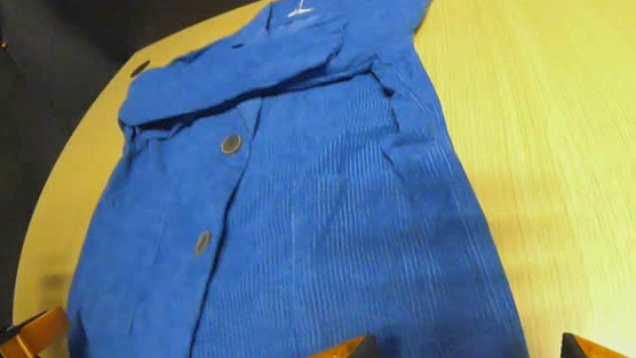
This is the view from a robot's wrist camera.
Input: Find the difference in distance from the camera, the spot at pixel column 482, row 142 versus the spot at pixel column 356, row 332. No need to be exact.
Output: That's about 60 millimeters.
Input: Report the point-to-point distance between the spot at pixel column 482, row 142 and the spot at pixel column 356, row 332. No need to be exact.
Output: roughly 177 millimeters
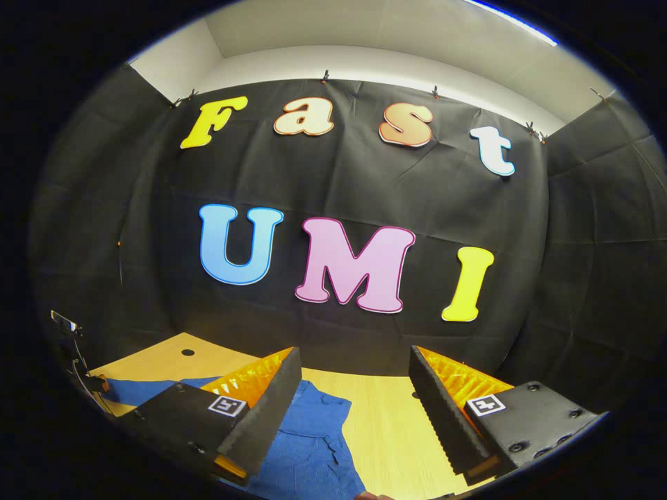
Input: Report the point-to-point distance between the spot at pixel column 498, row 114 and the spot at pixel column 351, row 323. No need to be exact.
Output: roughly 1201 millimeters
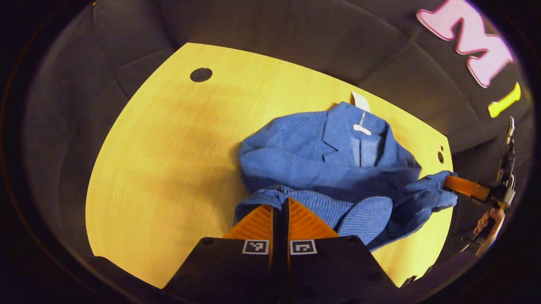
Input: Report the point-to-point distance between the spot at pixel column 365, row 121 and the spot at pixel column 232, row 181. No need to be exact.
Output: roughly 351 millimeters
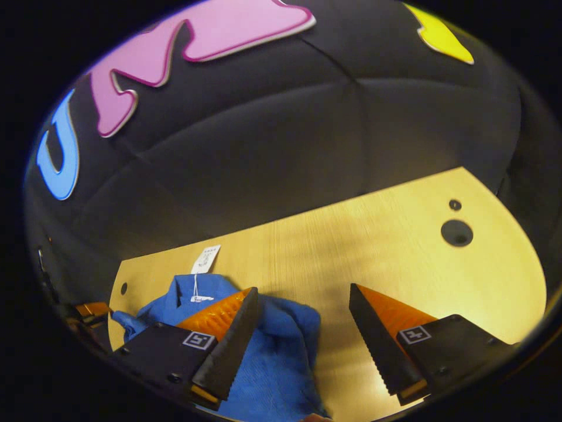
Input: Report the point-to-point distance between the spot at pixel column 229, row 286 and the spot at pixel column 410, row 295. No need to be exact.
Output: roughly 235 millimeters
